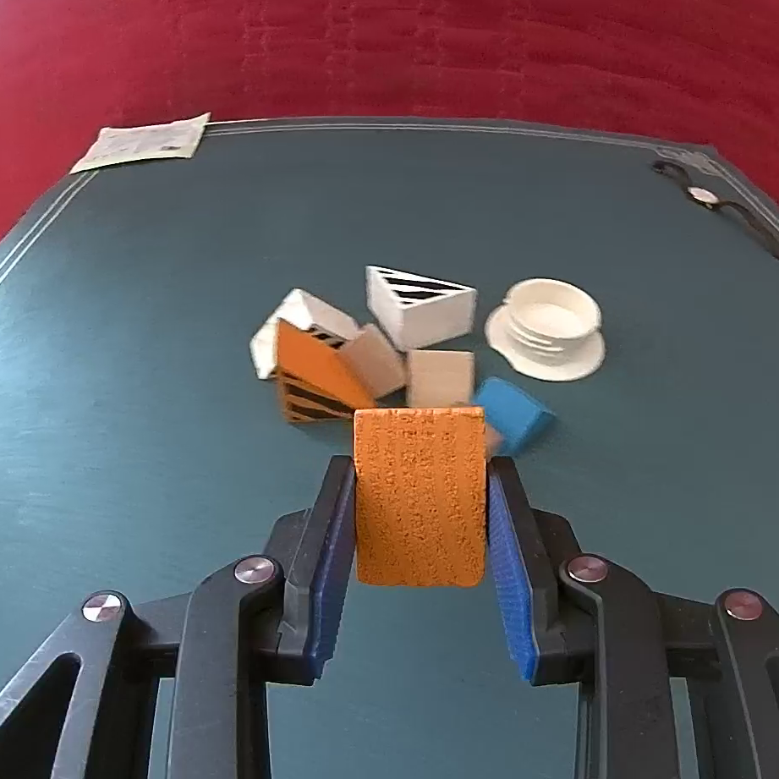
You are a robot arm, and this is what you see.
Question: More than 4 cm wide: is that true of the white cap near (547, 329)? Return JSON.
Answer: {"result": true}

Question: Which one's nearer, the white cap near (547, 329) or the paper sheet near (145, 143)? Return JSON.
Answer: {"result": "white cap"}

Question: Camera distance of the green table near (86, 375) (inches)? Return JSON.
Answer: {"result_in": 9.5}

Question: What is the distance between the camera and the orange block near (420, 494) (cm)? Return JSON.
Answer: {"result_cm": 10.8}

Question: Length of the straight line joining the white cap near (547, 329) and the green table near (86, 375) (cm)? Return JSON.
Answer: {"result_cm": 24.9}

